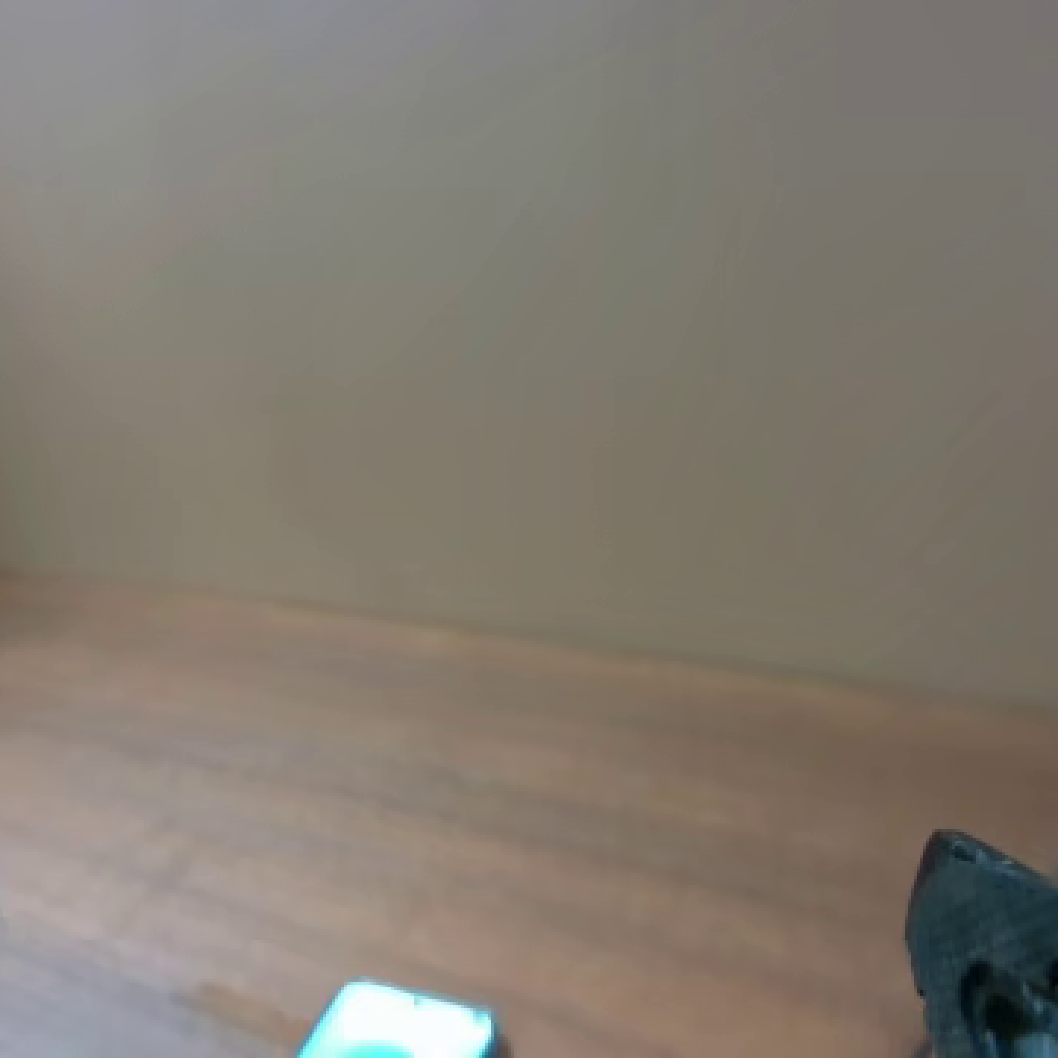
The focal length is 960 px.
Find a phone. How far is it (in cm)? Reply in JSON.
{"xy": [412, 1015], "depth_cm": 37.2}
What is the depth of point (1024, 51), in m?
0.476
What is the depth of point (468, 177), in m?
0.634
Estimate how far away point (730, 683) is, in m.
0.632
